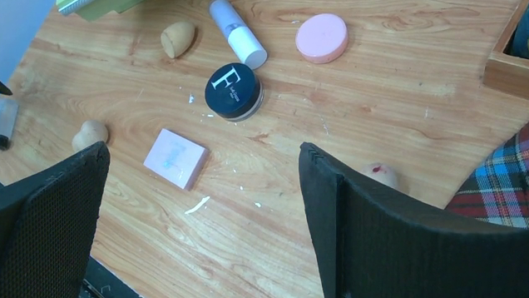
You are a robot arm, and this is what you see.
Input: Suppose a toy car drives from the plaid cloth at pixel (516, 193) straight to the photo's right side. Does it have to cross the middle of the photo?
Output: no
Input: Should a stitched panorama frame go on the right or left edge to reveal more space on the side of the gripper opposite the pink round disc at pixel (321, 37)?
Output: left
